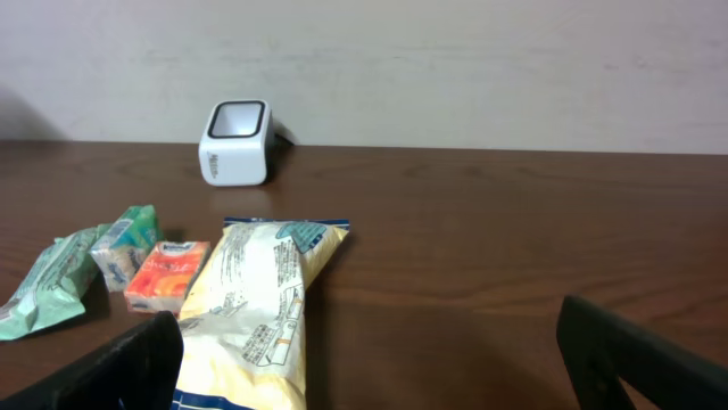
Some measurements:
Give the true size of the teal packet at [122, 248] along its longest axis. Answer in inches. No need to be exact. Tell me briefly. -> Looks like 3 inches.
